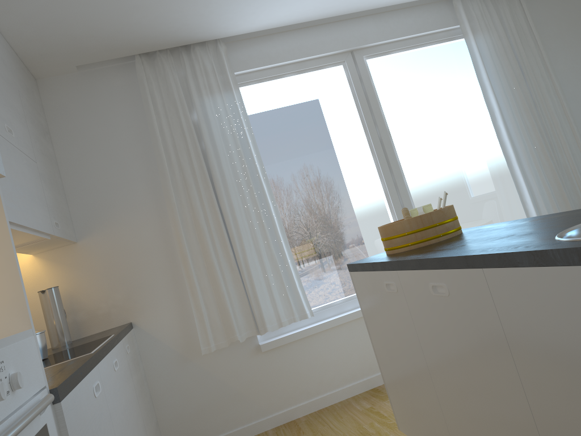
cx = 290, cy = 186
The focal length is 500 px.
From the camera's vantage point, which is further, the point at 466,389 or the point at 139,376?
the point at 139,376

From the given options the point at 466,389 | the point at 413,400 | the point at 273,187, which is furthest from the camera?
the point at 273,187

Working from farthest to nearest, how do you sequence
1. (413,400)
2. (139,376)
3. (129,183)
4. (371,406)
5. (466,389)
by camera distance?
(129,183)
(371,406)
(139,376)
(413,400)
(466,389)

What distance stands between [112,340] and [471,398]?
1.61m

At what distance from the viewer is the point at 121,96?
3.53 m

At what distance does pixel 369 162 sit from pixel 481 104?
1149 mm

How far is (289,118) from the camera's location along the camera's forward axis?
12.7 ft

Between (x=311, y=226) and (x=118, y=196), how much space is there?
54.7 inches

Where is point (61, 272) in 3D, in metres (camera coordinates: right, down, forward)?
(-1.48, 0.56, 3.25)

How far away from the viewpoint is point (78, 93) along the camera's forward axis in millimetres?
3472

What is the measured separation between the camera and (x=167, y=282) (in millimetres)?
3378

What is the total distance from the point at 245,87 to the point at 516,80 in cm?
221

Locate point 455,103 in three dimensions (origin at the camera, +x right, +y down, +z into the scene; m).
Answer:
(1.38, -0.69, 4.18)

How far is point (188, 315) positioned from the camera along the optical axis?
337 cm

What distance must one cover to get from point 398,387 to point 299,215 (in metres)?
1.64

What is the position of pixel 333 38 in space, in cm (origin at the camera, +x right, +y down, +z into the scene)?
(34, -116, 395)

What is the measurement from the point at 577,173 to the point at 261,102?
2607 millimetres

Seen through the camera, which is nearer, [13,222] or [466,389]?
[466,389]

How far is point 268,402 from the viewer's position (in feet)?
11.1

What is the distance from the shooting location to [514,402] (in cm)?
145

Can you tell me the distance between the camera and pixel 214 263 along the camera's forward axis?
11.0ft

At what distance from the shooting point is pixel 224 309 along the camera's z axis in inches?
130

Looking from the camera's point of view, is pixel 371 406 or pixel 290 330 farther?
pixel 290 330
